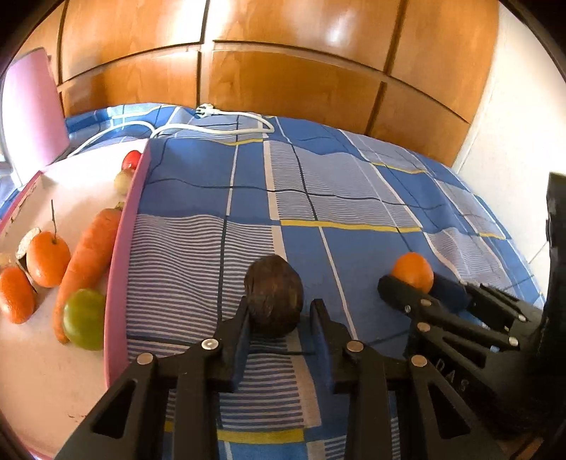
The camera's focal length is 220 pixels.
Is the surface at (338, 382) further away from the camera than the surface at (105, 287)? (yes/no)
no
Seen from the camera, which is farther off, the surface at (259, 325) or the surface at (195, 96)?
the surface at (195, 96)
I'd like the distance from the camera to the surface at (315, 264).
~15.4 centimetres
Depth-wise, the surface at (306, 136) or the surface at (323, 409): which comes first?
the surface at (323, 409)
Determine the distance from the surface at (315, 264) to the surface at (323, 409).
~9.8 centimetres
